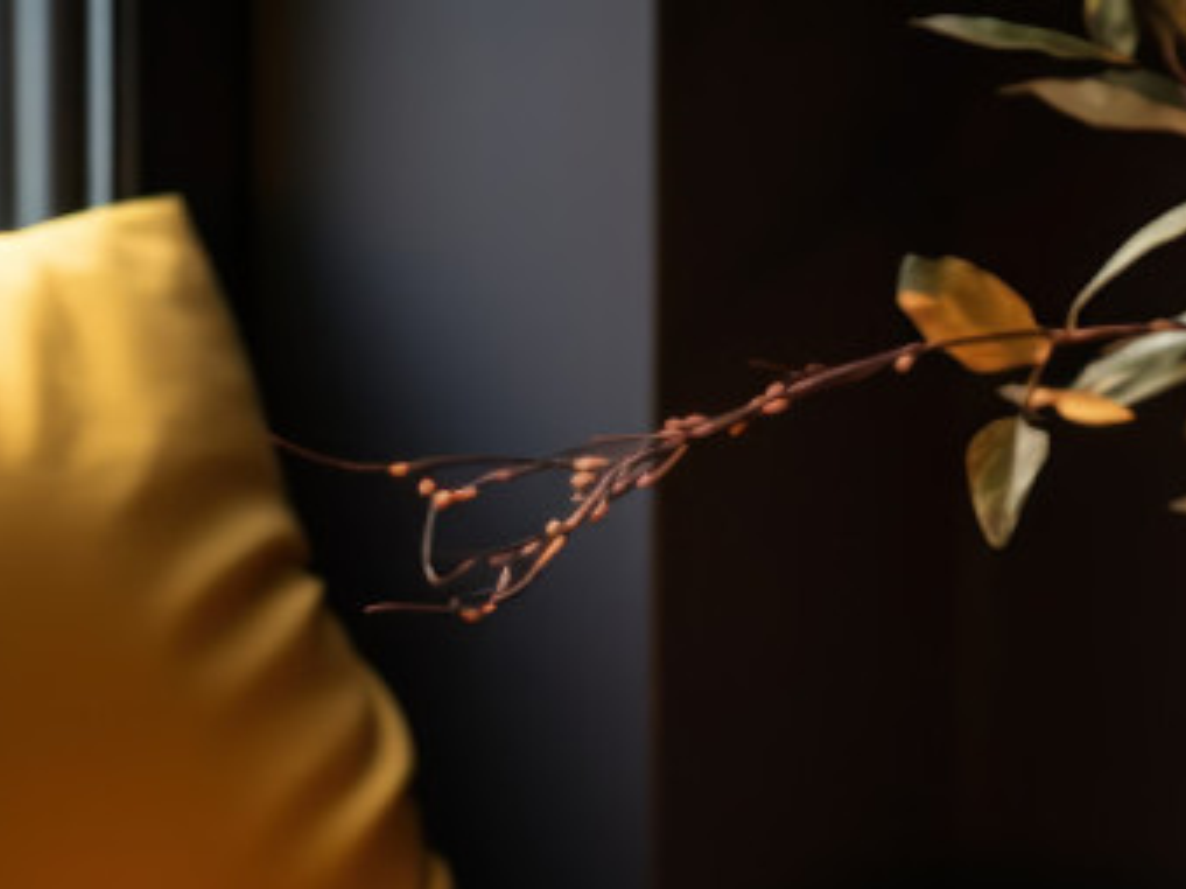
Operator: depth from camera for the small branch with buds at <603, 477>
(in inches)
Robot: It's roughly 53.9 inches from the lens.
